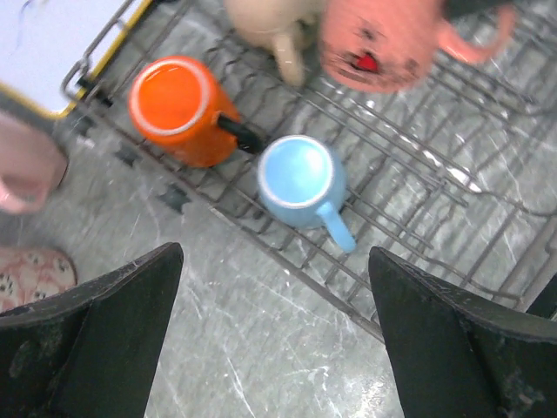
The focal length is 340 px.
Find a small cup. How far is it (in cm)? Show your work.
Location: (178, 104)
Edge pixels: (148, 65), (218, 162)
Apparent span = √((218 − 148)² + (162 − 65)²) = 120 px
True span ≈ 11.4 cm
Depth = focal length × true span ÷ apparent span = 340 × 11.4 ÷ 120 = 32.3 cm
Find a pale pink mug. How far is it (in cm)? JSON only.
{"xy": [33, 165], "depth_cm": 33.9}
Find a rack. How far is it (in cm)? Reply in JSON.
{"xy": [449, 158], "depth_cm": 36.0}
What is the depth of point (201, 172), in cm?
38.5
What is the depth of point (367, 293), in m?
0.353
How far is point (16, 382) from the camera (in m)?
0.060
